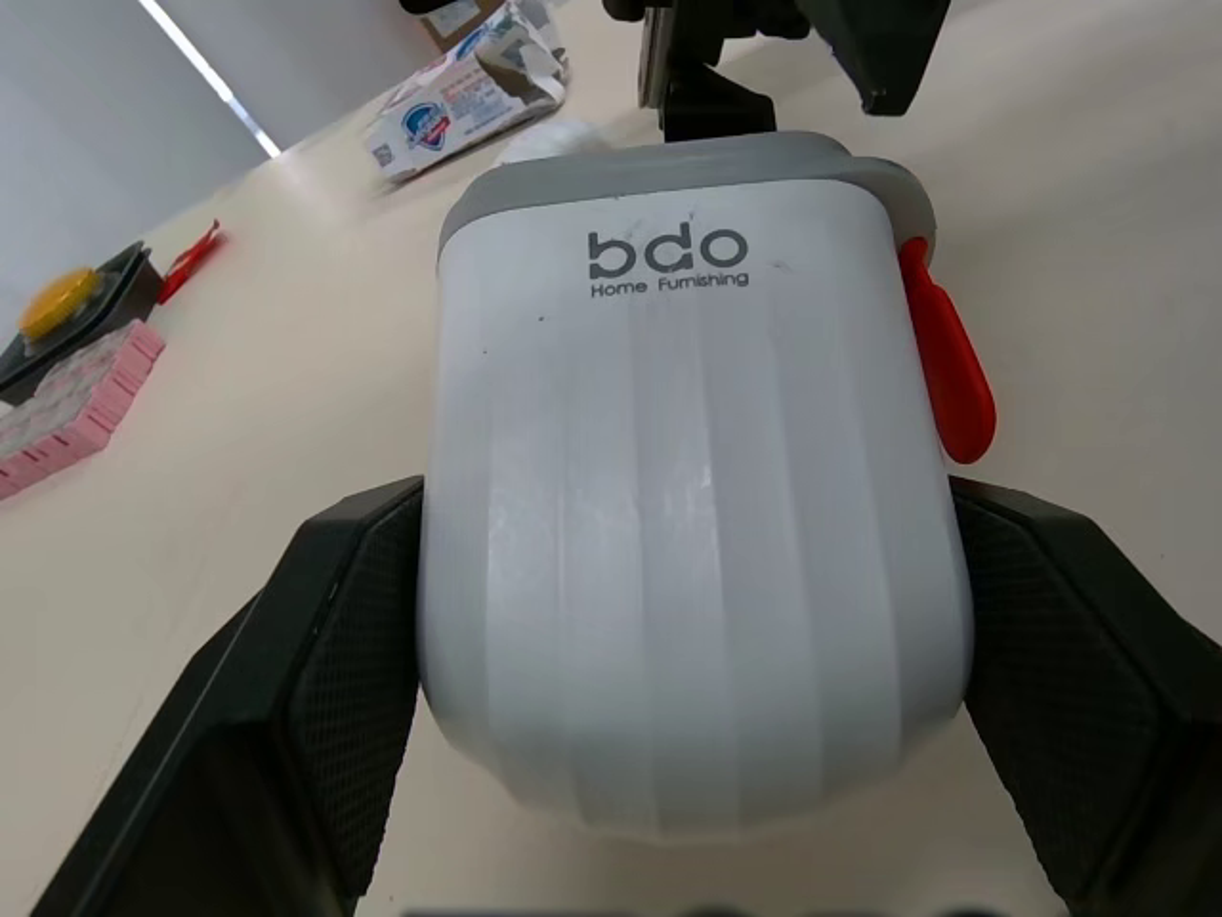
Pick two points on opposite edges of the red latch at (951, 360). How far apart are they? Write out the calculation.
Actual span ≈ 3.3 cm
Edge pixels: (921, 240), (976, 459)
Apparent span = √((976 - 921)² + (459 - 240)²) = 226 px
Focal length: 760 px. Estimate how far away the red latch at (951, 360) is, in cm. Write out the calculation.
Depth = focal length · actual span / apparent span = 760 · 3.3 / 226 = 11.1 cm
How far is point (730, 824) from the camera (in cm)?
7.2
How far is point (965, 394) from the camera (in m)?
0.107
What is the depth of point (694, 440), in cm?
7.9
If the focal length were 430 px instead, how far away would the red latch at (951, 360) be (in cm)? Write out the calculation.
Depth = focal length · actual span / apparent span = 430 · 3.3 / 226 = 6.3 cm
